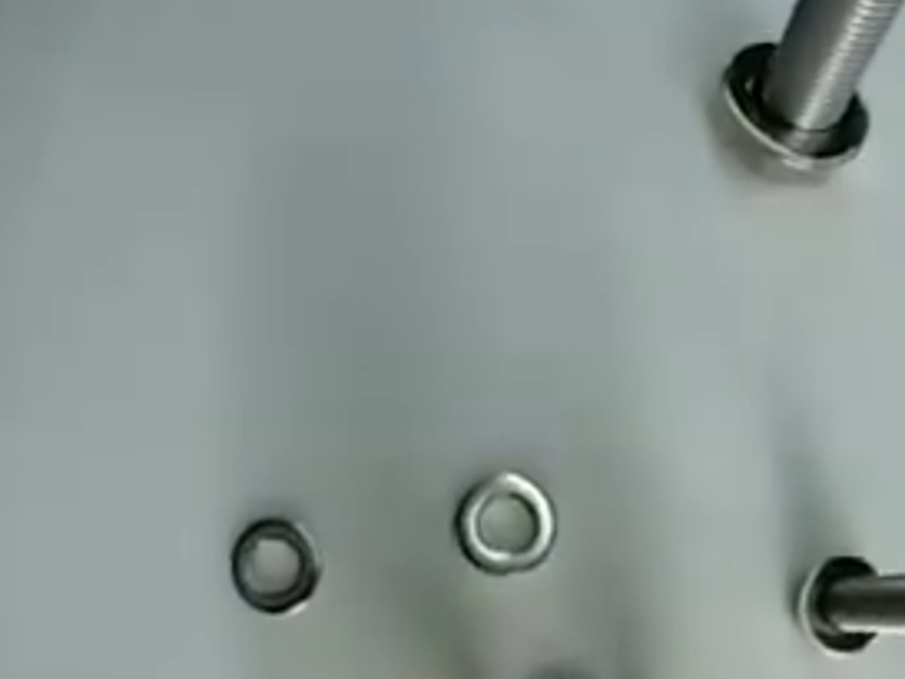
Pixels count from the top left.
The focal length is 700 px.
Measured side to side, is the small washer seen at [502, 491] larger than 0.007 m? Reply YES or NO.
YES.
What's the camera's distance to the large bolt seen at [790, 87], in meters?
The large bolt seen at [790, 87] sits about 0.131 m away.
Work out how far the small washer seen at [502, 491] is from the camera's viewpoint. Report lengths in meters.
Maybe 0.132 m.
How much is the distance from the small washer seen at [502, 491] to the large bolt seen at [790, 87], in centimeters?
Roughly 10.3 cm.
